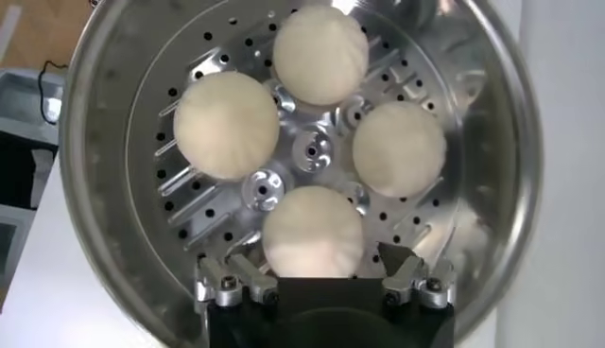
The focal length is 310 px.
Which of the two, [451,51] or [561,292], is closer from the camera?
[451,51]

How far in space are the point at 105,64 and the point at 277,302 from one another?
16.8 cm

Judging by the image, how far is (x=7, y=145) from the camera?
732mm

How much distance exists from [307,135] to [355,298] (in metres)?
0.14

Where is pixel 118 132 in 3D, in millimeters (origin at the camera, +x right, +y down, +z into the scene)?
(-130, -29, 212)

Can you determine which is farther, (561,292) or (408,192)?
(561,292)

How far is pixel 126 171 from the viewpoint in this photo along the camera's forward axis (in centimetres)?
21.9

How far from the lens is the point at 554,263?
0.39 m

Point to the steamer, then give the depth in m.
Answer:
[492,170], 0.246 m

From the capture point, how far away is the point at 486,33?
224mm

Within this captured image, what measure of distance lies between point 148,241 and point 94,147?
7.6cm

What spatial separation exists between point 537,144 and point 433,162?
0.07 m

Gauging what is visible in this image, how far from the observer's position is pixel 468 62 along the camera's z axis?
0.25 meters

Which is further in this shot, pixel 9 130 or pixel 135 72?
pixel 9 130

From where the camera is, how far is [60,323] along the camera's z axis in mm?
337

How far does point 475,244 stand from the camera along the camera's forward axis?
0.24 metres

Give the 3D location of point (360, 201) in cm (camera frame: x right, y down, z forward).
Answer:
(4.6, 2.2, 25.8)

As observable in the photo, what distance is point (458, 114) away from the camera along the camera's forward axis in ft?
0.90
